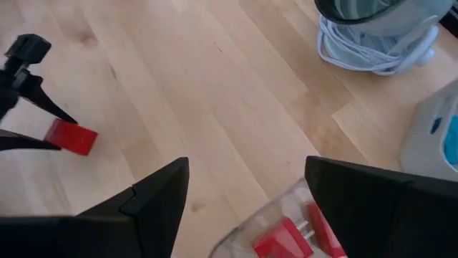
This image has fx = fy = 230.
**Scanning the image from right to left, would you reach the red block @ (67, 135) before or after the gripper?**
After

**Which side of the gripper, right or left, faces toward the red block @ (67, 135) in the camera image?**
Left

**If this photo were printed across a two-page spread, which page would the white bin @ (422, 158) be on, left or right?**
Right

